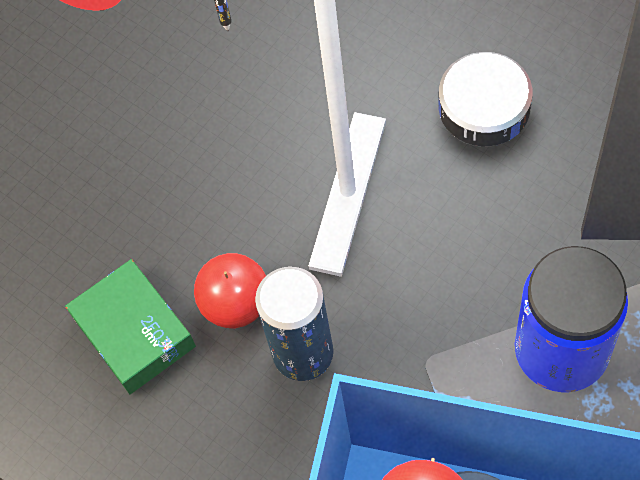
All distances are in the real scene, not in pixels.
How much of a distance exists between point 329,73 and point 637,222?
0.885 ft

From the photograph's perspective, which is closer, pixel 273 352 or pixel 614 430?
pixel 614 430

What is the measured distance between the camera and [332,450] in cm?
101.5

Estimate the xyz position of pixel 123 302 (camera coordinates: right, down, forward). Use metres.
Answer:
(-0.170, 0.054, 1.175)

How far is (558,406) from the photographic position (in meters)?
1.138

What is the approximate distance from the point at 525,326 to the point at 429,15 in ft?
1.240

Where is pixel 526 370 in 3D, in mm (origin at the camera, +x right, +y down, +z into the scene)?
(173, 109, 1136)

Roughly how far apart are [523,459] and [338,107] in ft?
1.026

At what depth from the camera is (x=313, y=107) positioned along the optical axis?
127.8 cm

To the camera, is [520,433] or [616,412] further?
[616,412]

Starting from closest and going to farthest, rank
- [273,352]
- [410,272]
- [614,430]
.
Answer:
[614,430] → [273,352] → [410,272]

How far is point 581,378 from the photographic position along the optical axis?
3.631ft

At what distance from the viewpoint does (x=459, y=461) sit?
1107 mm

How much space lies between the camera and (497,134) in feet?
4.013

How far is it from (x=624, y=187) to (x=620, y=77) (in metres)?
0.158

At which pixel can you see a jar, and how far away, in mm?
(570, 318), 1027 mm

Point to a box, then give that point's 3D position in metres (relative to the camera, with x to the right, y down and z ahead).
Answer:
[131,326], at (-0.162, 0.074, 1.165)

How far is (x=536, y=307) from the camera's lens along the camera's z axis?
1.033 m

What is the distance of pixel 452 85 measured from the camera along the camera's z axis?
1236 mm
